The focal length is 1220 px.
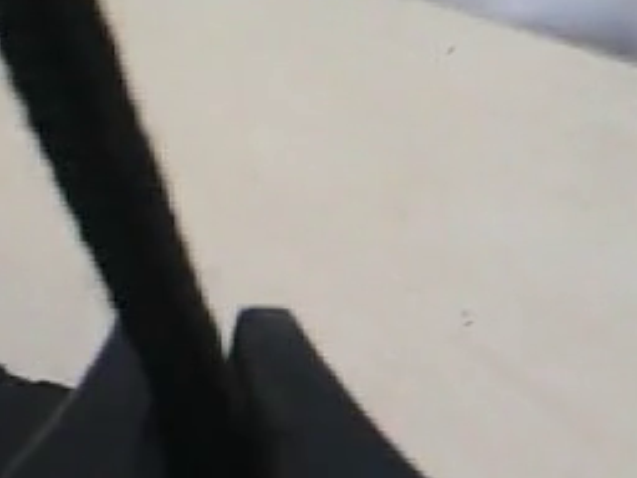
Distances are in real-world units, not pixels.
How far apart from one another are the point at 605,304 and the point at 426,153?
0.09 metres

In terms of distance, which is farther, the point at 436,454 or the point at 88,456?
the point at 436,454

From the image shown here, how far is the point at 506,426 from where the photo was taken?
1.337 feet

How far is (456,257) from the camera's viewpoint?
1.470 ft

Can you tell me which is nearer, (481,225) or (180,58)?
(481,225)

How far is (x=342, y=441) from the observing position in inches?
3.63

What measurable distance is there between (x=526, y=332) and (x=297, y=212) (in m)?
0.09

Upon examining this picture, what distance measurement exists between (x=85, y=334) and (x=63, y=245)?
1.60 inches

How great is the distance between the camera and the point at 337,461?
0.292 ft

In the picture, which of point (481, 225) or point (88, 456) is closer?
point (88, 456)

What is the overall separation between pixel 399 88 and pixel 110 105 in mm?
429

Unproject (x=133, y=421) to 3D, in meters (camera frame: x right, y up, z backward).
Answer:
(-0.014, -0.014, -0.093)

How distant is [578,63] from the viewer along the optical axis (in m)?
0.51

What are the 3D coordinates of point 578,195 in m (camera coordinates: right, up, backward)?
(0.094, 0.017, -0.468)

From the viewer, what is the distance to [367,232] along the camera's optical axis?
45.4 centimetres

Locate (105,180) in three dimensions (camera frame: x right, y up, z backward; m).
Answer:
(-0.014, 0.004, -0.081)

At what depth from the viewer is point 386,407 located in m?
0.41

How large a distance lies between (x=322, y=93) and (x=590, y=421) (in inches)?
6.59

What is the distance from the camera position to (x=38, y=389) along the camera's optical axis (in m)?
0.33

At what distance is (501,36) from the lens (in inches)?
20.55

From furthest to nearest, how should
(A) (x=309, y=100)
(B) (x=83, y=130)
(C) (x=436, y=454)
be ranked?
(A) (x=309, y=100)
(C) (x=436, y=454)
(B) (x=83, y=130)

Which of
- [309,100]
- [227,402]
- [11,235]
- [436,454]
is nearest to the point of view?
[227,402]
